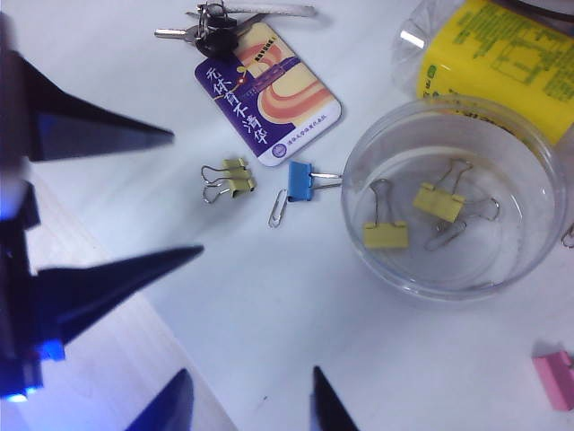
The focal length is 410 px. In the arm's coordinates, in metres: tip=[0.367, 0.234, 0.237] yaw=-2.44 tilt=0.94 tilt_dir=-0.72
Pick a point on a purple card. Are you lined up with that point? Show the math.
Purple card: pixel (268, 93)
Spot straight below the gripper: (329, 376)
Gap right in the image ≈ -0.041 m
Gap up in the image ≈ 0.190 m
Image right, in the arm's axes = (cos(yaw), sin(yaw)) = (cos(-2.44), sin(-2.44)) = (-0.764, -0.645)
Image up, in the arm's axes = (-sin(yaw), cos(yaw)) = (0.645, -0.764)
Move = gap right × image right + gap up × image up = -0.041 × (-0.764, -0.645) + 0.190 × (0.645, -0.764) = (0.154, -0.119) m
Target = tip + move = (0.367, 0.234) + (0.154, -0.119) = (0.521, 0.115) m
Distance to move = √(0.154² + (-0.119)²) = 0.195 m
Lined up (within 0.02 m)? 0.195 ≥ 0.02, so no
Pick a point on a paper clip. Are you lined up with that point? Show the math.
Paper clip: pixel (275, 208)
Spot straight below the gripper: (329, 376)
Gap right in the image ≈ -0.035 m
Gap up in the image ≈ 0.104 m
Image right, in the arm's axes = (cos(yaw), sin(yaw)) = (cos(-2.44), sin(-2.44)) = (-0.764, -0.645)
Image up, in the arm's axes = (-sin(yaw), cos(yaw)) = (0.645, -0.764)
Move = gap right × image right + gap up × image up = -0.035 × (-0.764, -0.645) + 0.104 × (0.645, -0.764) = (0.094, -0.057) m
Target = tip + move = (0.367, 0.234) + (0.094, -0.057) = (0.461, 0.177) m
Distance to move = √(0.094² + (-0.057)²) = 0.110 m
Lined up (within 0.02 m)? 0.110 ≥ 0.02, so no
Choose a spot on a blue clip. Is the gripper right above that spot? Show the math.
Blue clip: pixel (301, 180)
Spot straight below the gripper: (329, 376)
Gap right in the image ≈ -0.016 m
Gap up in the image ≈ 0.119 m
Image right, in the arm's axes = (cos(yaw), sin(yaw)) = (cos(-2.44), sin(-2.44)) = (-0.764, -0.645)
Image up, in the arm's axes = (-sin(yaw), cos(yaw)) = (0.645, -0.764)
Move = gap right × image right + gap up × image up = -0.016 × (-0.764, -0.645) + 0.119 × (0.645, -0.764) = (0.089, -0.081) m
Target = tip + move = (0.367, 0.234) + (0.089, -0.081) = (0.456, 0.153) m
Distance to move = √(0.089² + (-0.081)²) = 0.120 m
Lined up (within 0.02 m)? 0.120 ≥ 0.02, so no
